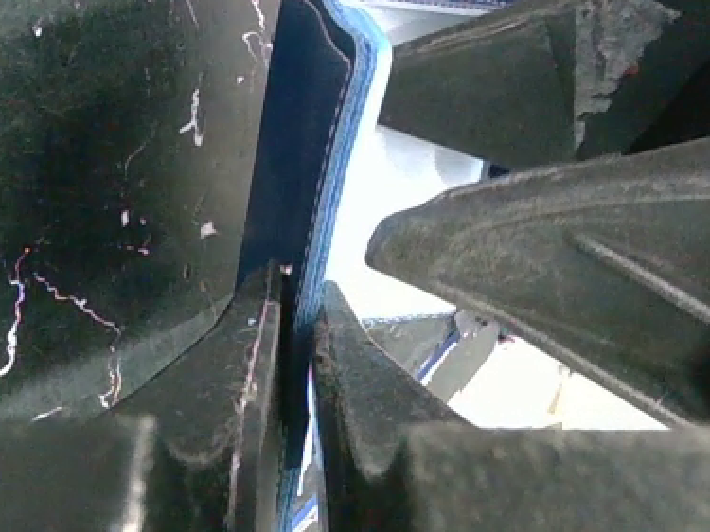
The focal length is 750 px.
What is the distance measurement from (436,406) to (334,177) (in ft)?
0.13

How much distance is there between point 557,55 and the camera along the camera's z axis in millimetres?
174

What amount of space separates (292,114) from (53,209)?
62 mm

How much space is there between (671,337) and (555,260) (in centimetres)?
3.0

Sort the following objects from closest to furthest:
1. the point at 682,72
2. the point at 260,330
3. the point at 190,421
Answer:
the point at 190,421 < the point at 260,330 < the point at 682,72

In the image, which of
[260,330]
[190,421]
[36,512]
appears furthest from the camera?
[260,330]

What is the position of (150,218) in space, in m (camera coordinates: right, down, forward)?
(-0.052, -0.012, 0.185)

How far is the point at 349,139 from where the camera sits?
0.355 feet

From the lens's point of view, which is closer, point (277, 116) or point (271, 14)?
point (277, 116)

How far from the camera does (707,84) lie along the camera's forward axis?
184mm

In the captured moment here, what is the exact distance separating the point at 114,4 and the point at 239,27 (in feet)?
0.15

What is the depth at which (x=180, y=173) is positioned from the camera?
0.19 m

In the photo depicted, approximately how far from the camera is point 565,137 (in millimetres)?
191

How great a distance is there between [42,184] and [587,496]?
14.3 cm

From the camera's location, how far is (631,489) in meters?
0.03

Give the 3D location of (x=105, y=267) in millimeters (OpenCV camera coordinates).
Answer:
(-61, 0, 177)

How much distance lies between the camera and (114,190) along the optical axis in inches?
6.72

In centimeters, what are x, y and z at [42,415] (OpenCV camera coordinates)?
(-7.4, 3.6, 17.6)

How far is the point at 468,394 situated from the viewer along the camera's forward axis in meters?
0.54

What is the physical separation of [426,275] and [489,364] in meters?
0.44

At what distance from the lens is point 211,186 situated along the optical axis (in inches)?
7.97

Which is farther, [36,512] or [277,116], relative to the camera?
[277,116]

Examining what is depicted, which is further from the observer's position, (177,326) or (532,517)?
(177,326)
